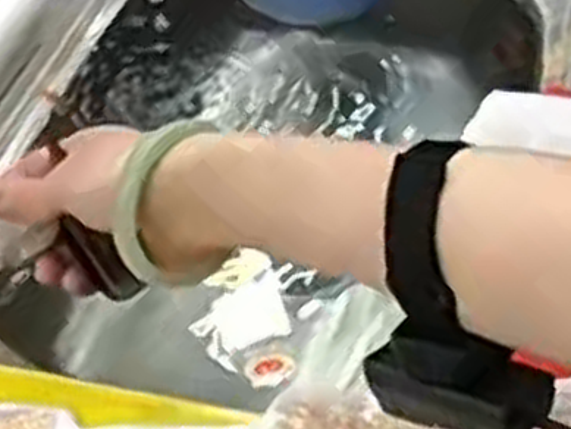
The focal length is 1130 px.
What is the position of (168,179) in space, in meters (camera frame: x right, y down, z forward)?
(-0.050, -0.015, 0.486)

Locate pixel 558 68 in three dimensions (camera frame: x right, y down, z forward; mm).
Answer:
(171, -91, 702)

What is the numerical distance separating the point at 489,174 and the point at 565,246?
1.60 inches

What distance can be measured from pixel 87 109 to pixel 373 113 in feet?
0.591

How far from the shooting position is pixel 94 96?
2.339 ft

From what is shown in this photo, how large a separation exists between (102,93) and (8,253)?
0.598 feet

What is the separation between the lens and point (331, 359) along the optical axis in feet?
1.932

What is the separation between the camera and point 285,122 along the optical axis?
0.693m

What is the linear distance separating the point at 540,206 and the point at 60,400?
25.3 centimetres

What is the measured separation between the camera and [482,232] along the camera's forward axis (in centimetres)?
39.4

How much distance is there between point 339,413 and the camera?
0.512 meters

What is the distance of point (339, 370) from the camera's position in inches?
23.01

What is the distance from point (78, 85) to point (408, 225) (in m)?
0.358

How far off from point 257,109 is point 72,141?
17.2 centimetres

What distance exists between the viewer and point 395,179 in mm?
421

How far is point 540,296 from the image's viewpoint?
38.5 centimetres

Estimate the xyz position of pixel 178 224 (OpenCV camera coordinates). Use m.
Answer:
(-0.047, 0.004, 0.499)

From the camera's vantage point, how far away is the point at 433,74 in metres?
0.788
